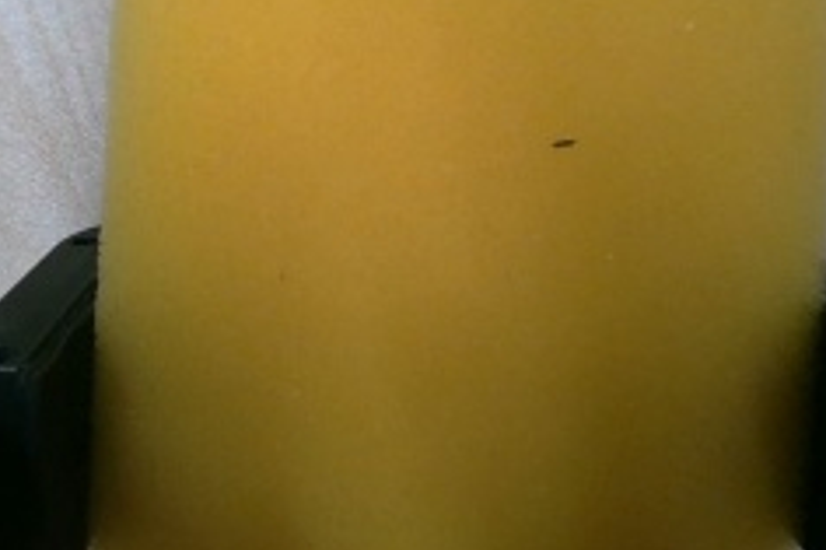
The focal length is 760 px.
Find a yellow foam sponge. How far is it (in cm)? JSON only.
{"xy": [477, 64], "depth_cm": 5.9}
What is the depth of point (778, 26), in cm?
6.1
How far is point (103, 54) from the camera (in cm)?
10.4
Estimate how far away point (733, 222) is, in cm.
6.2
